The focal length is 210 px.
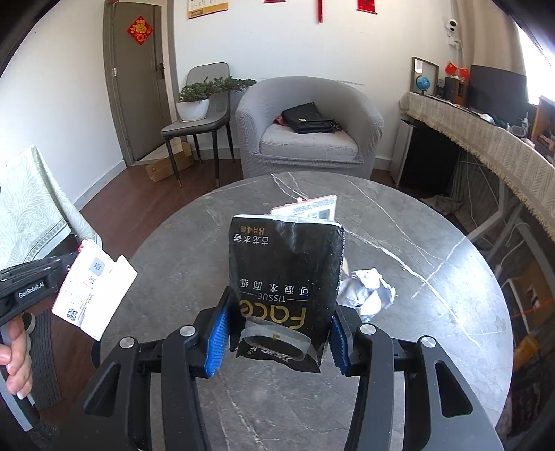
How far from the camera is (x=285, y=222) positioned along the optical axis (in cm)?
8.9

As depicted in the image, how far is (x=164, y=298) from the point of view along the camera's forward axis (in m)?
0.18

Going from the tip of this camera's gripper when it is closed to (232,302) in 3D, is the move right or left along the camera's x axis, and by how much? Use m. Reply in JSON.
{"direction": "left", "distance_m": 0.022}

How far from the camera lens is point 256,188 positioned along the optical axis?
12.64 inches

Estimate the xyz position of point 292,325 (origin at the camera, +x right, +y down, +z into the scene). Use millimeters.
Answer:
(7, 40, 87)

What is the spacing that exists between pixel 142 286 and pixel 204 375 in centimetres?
17.7

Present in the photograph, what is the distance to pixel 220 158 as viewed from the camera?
1.69 meters

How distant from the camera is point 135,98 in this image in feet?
5.17

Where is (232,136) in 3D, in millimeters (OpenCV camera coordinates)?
(-348, -762, 1524)

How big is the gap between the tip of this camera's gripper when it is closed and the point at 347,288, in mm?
52

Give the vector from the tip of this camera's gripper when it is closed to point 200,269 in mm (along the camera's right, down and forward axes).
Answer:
(-80, 1, 80)

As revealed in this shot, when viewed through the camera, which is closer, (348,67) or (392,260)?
(392,260)

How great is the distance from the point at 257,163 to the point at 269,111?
0.38 m

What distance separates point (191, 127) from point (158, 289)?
3.845 ft

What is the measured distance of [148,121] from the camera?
190.3 centimetres

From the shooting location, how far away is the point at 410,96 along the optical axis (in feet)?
3.42

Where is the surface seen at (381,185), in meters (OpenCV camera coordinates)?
(0.181, -0.085, 0.334)

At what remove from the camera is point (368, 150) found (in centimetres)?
89.9

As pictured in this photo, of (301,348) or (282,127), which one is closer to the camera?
(301,348)

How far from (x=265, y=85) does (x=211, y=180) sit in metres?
0.74

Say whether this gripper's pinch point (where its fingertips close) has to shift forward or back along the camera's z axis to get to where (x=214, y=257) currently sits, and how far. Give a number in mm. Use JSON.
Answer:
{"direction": "forward", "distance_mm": 92}

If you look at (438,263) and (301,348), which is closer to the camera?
(301,348)

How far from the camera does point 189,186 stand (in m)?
1.37

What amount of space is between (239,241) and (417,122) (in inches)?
60.70

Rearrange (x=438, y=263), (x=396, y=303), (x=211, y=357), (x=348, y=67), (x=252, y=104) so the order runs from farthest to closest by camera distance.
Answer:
(x=348, y=67)
(x=252, y=104)
(x=438, y=263)
(x=396, y=303)
(x=211, y=357)

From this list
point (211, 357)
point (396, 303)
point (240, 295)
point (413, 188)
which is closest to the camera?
point (211, 357)

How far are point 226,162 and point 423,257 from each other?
165.5 centimetres
